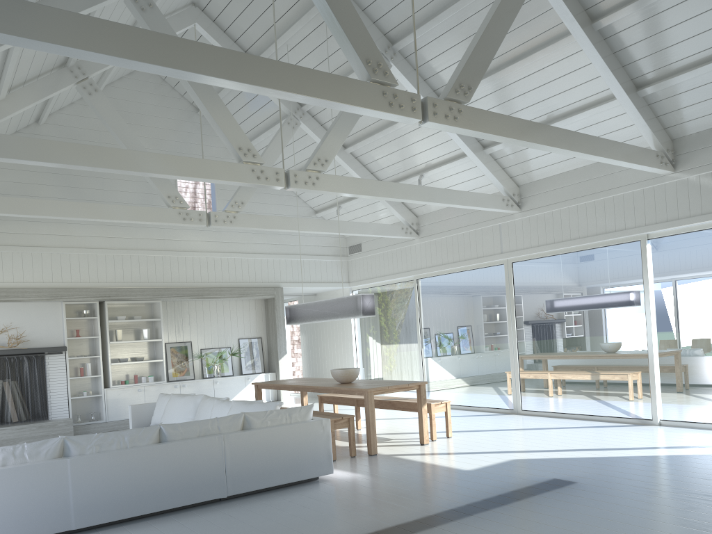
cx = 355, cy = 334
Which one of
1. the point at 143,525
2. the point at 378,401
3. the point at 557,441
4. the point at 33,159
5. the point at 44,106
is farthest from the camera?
the point at 44,106

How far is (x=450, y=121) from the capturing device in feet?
17.0

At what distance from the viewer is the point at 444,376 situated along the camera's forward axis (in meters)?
10.8

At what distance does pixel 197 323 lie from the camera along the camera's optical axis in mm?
11398

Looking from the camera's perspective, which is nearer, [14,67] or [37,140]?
[37,140]

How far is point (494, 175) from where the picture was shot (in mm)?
8939

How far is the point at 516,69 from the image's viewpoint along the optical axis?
7.35m

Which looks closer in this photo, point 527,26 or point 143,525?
point 143,525

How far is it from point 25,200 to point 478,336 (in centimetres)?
680

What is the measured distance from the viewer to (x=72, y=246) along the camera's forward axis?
9.87 metres

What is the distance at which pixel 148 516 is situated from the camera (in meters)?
4.96

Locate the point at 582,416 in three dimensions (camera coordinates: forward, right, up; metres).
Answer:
(8.57, 3.17, -1.15)

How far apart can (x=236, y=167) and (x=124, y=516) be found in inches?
146

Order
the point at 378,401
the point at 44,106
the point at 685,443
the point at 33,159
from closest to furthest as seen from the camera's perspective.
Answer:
1. the point at 33,159
2. the point at 685,443
3. the point at 378,401
4. the point at 44,106

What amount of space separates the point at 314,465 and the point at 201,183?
426 inches

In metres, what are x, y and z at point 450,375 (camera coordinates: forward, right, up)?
(10.69, 1.64, -0.71)

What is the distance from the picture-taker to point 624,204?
7.91 m

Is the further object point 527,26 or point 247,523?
point 527,26

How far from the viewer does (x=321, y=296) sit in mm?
13921

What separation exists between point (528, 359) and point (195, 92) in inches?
234

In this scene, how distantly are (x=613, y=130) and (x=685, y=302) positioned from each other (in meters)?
2.29

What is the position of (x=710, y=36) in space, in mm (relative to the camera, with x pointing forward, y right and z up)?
(6117, 3542, 2972)

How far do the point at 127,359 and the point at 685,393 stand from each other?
27.7 feet
